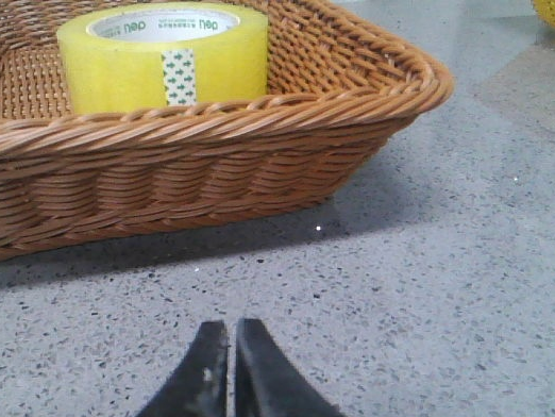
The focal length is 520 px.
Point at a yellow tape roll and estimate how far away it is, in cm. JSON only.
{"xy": [138, 55], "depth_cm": 24.0}
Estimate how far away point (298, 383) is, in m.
0.084
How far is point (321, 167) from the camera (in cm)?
21.5
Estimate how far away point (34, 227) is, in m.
0.205
